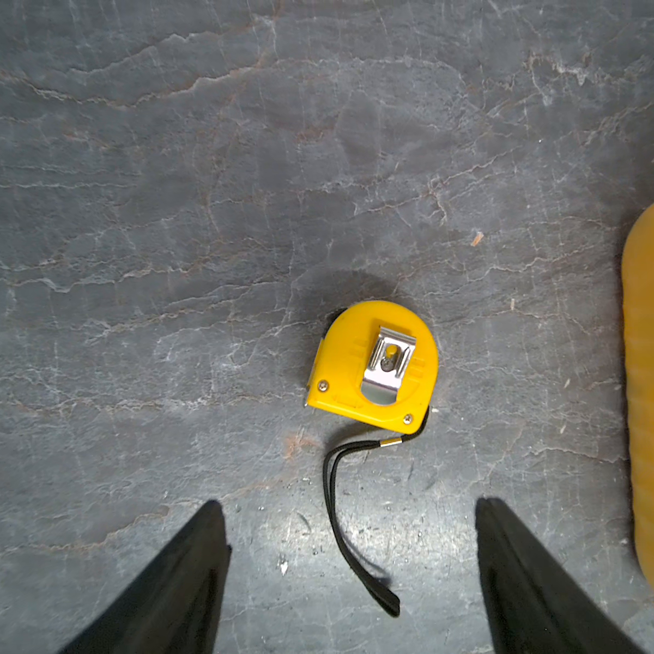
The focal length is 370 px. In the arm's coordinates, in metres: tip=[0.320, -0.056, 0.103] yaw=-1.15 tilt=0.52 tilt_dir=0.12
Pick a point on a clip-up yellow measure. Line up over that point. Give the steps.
Clip-up yellow measure: pixel (372, 380)
Where the gripper would land: (316, 427)
Offset right in the picture ≈ 0.024 m
Offset up in the picture ≈ 0.025 m
Picture right, in the arm's axes = (cos(yaw), sin(yaw)) = (cos(-1.15), sin(-1.15)) = (0.408, -0.913)
Picture up, in the arm's axes = (-sin(yaw), cos(yaw)) = (0.913, 0.408)
Move = offset right × picture right + offset up × picture up = 0.024 × (0.408, -0.913) + 0.025 × (0.913, 0.408) = (0.033, -0.012) m
New position = tip + move = (0.320, -0.056) + (0.033, -0.012) = (0.353, -0.068) m
Length of the move = √(0.033² + (-0.012)²) = 0.035 m
Lined up before the move (within 0.02 m)? 0.035 ≥ 0.02, so no
